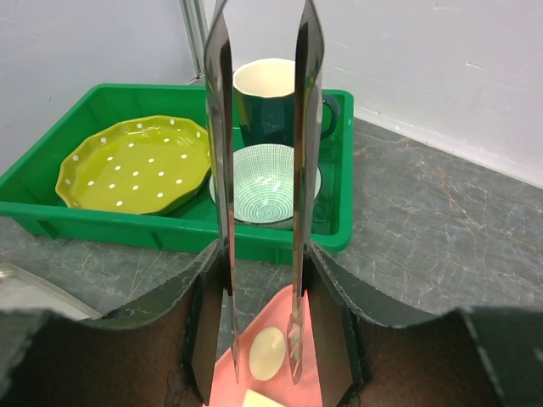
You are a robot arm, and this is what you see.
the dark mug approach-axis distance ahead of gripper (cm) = 26
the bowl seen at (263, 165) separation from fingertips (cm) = 22
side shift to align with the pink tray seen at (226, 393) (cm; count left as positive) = +3
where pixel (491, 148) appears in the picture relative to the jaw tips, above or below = above
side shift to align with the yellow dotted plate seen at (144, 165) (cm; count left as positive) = +16
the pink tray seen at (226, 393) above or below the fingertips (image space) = below
